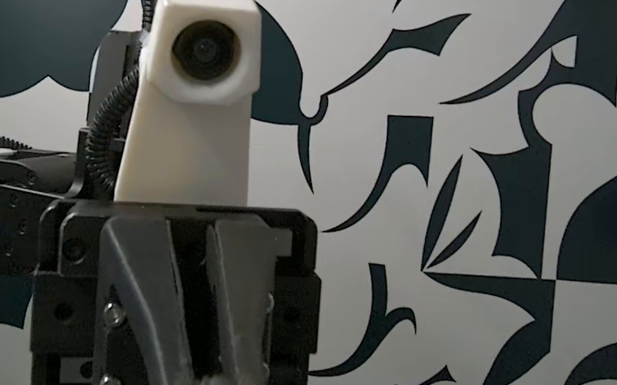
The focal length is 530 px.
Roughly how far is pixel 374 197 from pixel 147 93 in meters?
0.544

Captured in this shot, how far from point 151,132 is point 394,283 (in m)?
0.572

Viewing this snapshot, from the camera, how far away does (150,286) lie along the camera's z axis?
141 millimetres

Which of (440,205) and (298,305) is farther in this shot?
(440,205)

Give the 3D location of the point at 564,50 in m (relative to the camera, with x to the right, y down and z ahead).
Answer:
(0.305, -0.169, 0.712)

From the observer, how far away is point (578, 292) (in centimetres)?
76.2

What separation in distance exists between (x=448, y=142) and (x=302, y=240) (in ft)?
1.736

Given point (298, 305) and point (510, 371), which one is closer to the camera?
point (298, 305)

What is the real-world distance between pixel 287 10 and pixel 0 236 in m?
0.463

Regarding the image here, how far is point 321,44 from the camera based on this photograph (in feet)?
2.151

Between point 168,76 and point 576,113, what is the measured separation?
26.56 inches

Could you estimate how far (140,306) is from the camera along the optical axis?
5.37 inches

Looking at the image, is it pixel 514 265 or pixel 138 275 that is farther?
pixel 514 265

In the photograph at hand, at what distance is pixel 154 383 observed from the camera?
12.4 cm

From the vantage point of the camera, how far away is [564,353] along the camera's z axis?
770 mm

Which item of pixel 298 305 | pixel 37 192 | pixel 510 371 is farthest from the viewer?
pixel 510 371

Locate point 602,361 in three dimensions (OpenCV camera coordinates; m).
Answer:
(0.346, 0.183, 0.779)

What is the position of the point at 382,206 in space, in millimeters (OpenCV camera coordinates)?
(83, 12, 703)

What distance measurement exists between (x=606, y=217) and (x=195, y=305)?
693 millimetres

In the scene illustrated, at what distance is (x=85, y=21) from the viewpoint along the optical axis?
594mm

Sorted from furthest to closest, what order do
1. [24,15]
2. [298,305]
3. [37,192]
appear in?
[24,15] → [37,192] → [298,305]

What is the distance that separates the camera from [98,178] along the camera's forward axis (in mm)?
250

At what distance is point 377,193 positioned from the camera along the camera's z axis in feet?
2.293
